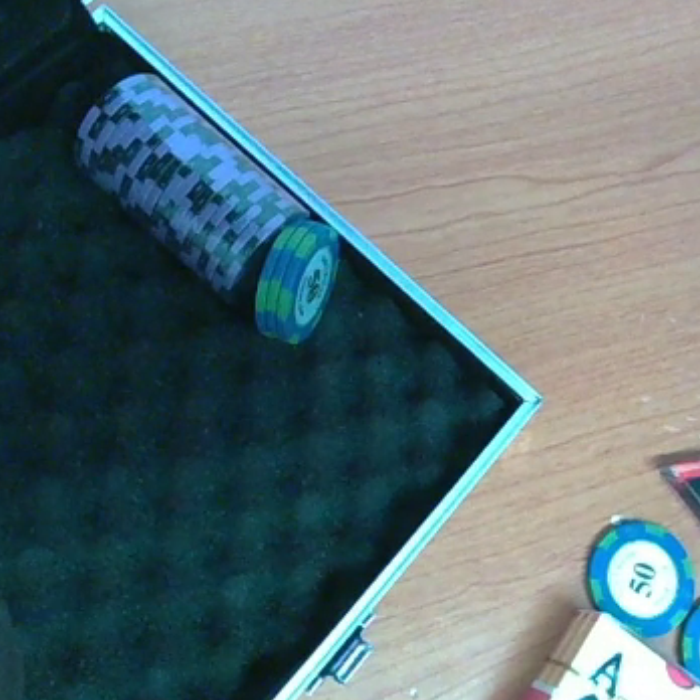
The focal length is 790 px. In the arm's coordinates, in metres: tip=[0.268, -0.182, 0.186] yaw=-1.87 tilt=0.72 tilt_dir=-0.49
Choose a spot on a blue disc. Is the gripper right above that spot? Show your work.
Blue disc: pixel (640, 564)
Going straight down, the gripper lands at: (297, 613)
Gap right in the image ≈ 0.123 m
Gap up in the image ≈ 0.015 m
Image right, in the arm's axes = (cos(yaw), sin(yaw)) = (cos(-1.87), sin(-1.87)) = (-0.295, -0.956)
Image up, in the arm's axes = (-sin(yaw), cos(yaw)) = (0.956, -0.295)
Move = gap right × image right + gap up × image up = 0.123 × (-0.295, -0.956) + 0.015 × (0.956, -0.295) = (-0.022, -0.122) m
Target = tip + move = (0.268, -0.182) + (-0.022, -0.122) = (0.246, -0.304) m
Length of the move = √((-0.022)² + (-0.122)²) = 0.124 m
Lined up (within 0.02 m)? 0.124 ≥ 0.02, so no
